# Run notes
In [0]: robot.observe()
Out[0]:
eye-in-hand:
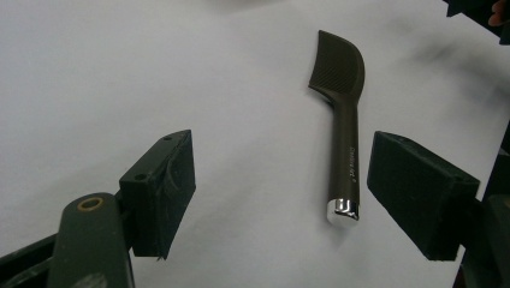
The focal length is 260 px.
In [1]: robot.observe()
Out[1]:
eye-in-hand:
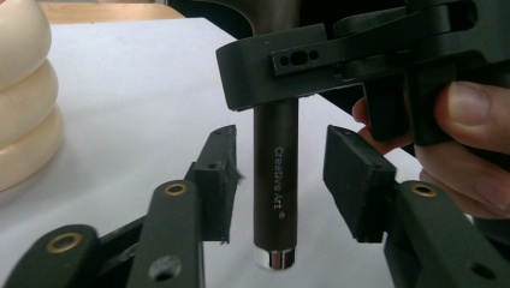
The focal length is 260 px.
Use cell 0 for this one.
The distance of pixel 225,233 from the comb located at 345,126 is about 11.8 cm.
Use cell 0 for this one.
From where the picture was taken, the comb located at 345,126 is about 19.7 cm away.
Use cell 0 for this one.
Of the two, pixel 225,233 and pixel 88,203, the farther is pixel 225,233.
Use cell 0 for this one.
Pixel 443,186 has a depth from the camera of 7.1 cm.
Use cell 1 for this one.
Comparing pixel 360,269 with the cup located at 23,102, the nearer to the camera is the cup located at 23,102.
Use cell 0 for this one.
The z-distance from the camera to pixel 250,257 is 14.5 cm.
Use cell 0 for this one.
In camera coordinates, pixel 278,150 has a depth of 18.9 cm.
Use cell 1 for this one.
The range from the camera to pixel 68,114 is 21.1 cm.
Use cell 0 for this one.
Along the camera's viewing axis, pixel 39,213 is 12.8 cm out.
